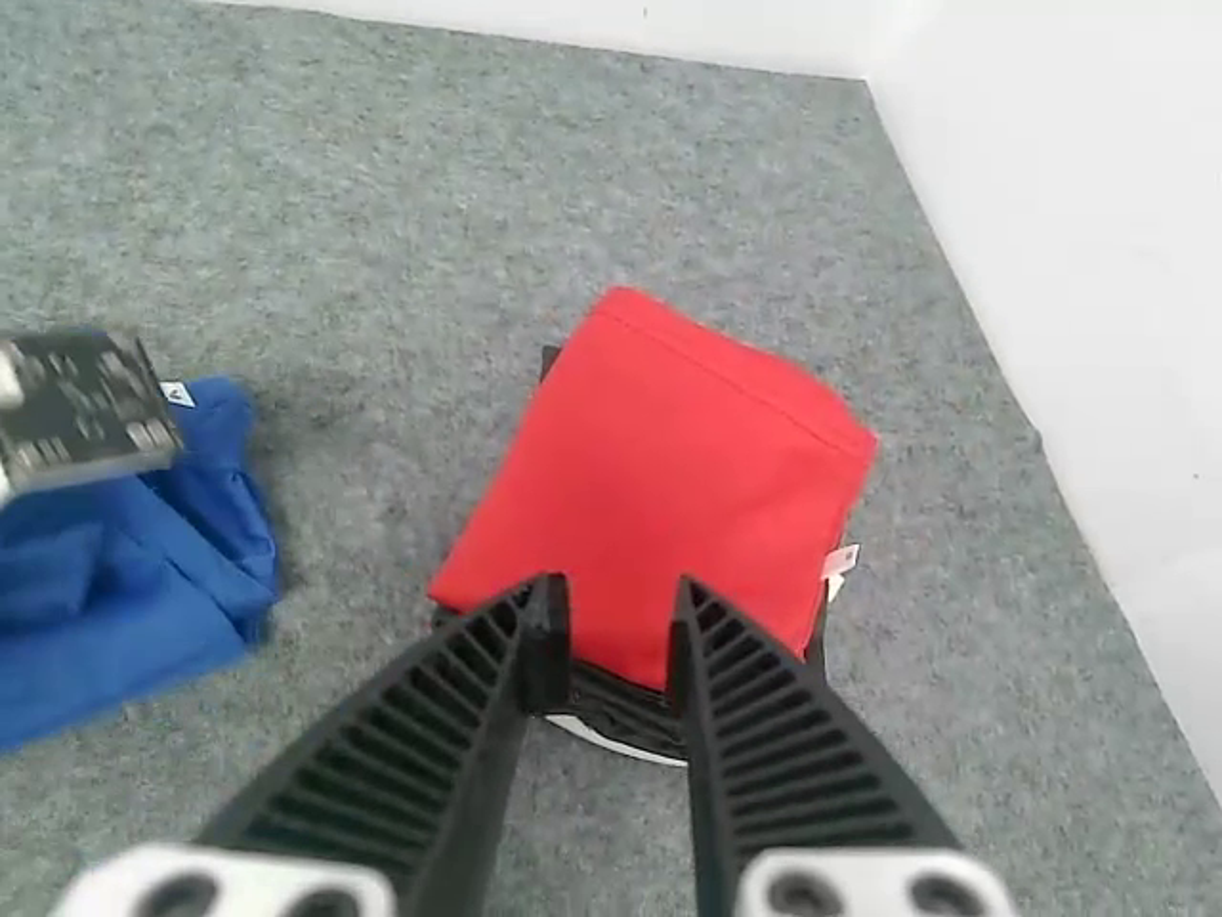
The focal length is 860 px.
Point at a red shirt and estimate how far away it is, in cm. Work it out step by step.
Pixel: (659, 461)
Opposite edges: (516, 435), (822, 578)
Apparent size = √((822 - 516)² + (578 - 435)²) = 338 px
Actual size ≈ 13.6 cm
Depth = focal length · actual size / apparent size = 860 · 13.6 / 338 = 34.6 cm
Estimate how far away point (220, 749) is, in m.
0.307
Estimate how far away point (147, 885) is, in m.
0.070
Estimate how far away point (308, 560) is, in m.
0.346
